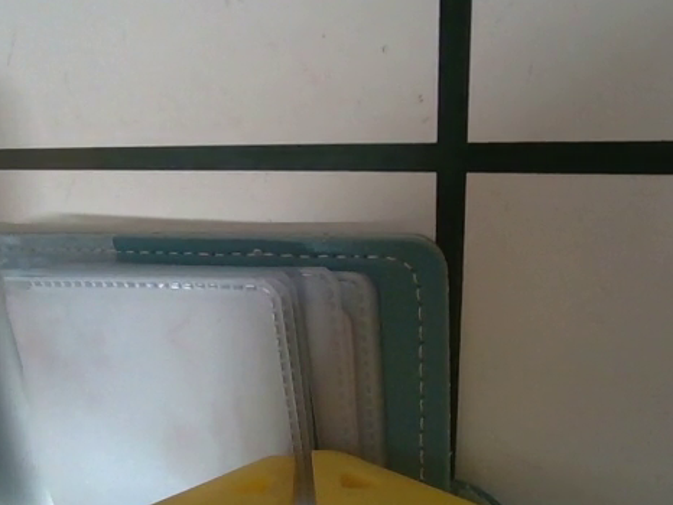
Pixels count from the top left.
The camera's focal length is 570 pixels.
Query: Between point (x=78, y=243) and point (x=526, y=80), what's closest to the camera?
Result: point (x=526, y=80)
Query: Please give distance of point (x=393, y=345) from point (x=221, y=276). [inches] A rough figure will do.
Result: 1 in
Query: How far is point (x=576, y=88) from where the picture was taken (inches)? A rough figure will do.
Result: 3 in
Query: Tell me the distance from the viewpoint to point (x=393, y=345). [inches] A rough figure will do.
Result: 3 in
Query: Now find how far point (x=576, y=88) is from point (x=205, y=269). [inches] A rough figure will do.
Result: 2 in
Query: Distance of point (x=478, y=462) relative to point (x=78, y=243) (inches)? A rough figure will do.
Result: 3 in
